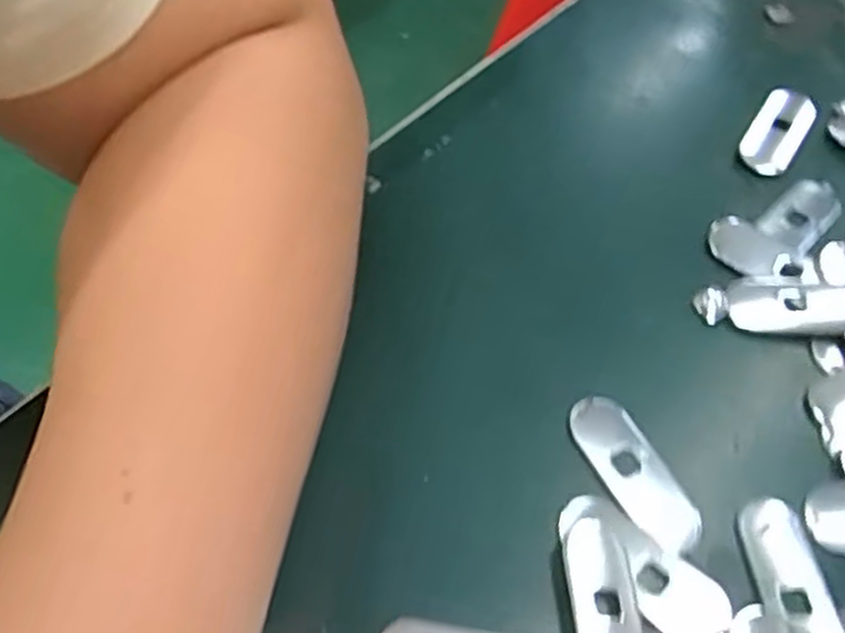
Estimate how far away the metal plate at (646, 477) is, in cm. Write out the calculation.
Opposite edges: (580, 399), (690, 550)
Physical size ≈ 5.4 cm
Apparent size = √((690 − 580)² + (550 − 399)²) = 187 px
Focal length ≈ 810 px
Distance from the camera = focal length × physical size / apparent size = 810 × 5.4 / 187 = 23.4 cm
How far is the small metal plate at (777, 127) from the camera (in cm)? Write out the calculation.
Opposite edges: (800, 93), (754, 173)
Physical size ≈ 3.7 cm
Apparent size = √((800 − 754)² + (173 − 93)²) = 92 px
Distance from the camera = focal length × physical size / apparent size = 810 × 3.7 / 92 = 32.6 cm
